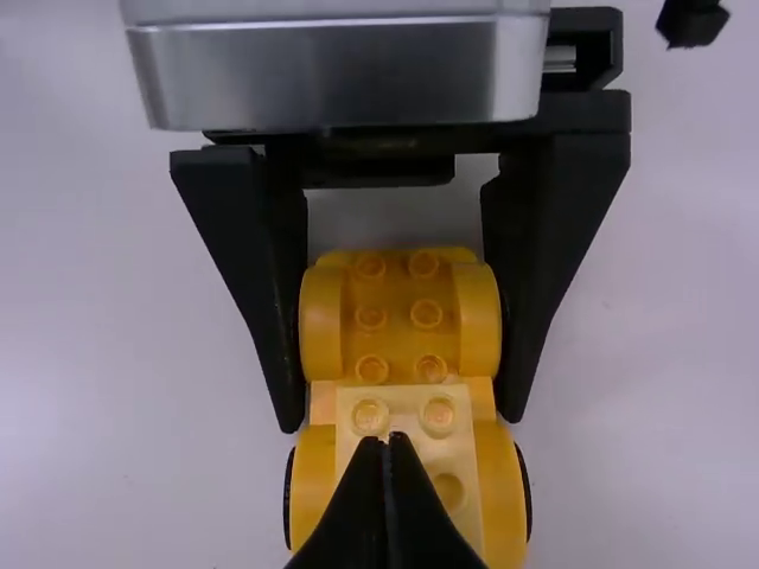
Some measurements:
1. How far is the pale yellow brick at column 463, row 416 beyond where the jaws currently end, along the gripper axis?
Still 19mm.
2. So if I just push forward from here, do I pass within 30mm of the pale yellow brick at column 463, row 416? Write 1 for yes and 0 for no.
1
